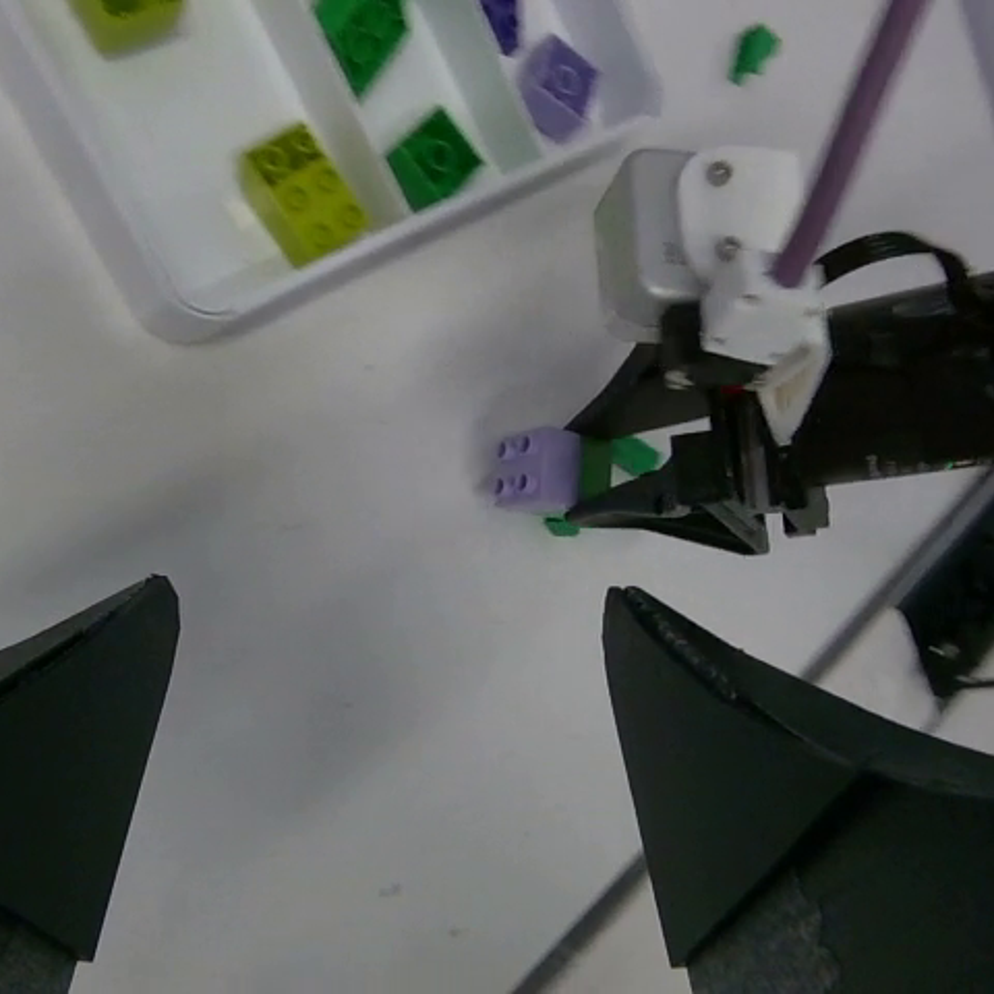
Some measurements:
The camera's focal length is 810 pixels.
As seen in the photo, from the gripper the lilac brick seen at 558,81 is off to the right.
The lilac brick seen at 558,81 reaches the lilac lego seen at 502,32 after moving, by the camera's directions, 2.7 cm left, 2.0 cm up and 0.6 cm back.
